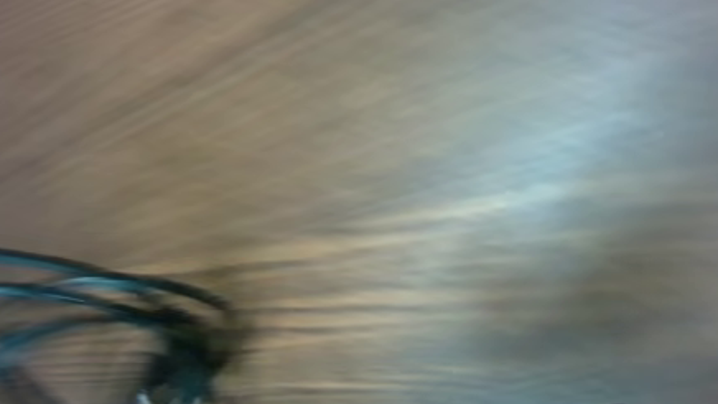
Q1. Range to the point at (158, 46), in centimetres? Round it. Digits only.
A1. 28

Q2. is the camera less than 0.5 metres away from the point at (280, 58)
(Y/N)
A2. Y

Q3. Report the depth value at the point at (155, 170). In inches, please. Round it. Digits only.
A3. 11

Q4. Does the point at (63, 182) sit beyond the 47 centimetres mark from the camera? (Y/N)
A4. N

